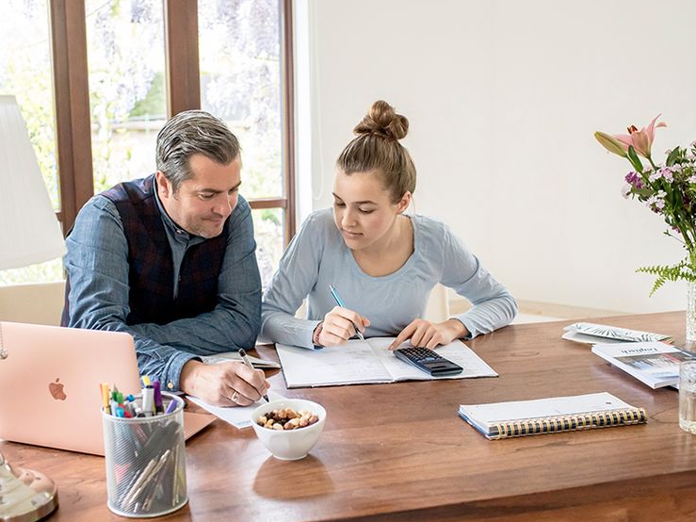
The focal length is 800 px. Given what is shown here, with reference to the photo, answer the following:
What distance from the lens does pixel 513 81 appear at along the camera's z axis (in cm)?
351

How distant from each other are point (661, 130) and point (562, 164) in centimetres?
41

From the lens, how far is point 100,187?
3.20m

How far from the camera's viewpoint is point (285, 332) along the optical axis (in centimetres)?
189

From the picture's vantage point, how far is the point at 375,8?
327 centimetres

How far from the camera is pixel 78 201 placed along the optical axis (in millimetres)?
3151

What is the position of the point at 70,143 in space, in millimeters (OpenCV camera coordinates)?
(-1094, -462, 3121)

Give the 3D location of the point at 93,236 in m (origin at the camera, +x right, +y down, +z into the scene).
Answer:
(-0.54, -0.05, 1.69)

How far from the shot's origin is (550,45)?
3416 mm

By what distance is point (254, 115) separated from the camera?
3.40m

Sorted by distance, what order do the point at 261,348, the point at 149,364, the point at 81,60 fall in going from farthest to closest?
the point at 81,60
the point at 261,348
the point at 149,364

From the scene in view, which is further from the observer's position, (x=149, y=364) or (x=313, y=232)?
(x=313, y=232)

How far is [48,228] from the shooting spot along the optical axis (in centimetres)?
106

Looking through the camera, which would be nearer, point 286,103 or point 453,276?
point 453,276

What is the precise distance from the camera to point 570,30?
336 cm

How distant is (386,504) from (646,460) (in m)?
0.46

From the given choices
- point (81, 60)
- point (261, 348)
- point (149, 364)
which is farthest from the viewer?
point (81, 60)

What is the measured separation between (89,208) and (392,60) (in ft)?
6.22

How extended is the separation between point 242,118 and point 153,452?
245cm

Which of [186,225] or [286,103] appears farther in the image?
[286,103]

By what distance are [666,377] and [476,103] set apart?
2082 mm

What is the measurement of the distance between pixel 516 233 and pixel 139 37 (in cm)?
181

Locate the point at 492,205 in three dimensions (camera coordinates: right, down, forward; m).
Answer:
(0.65, -0.25, 3.63)
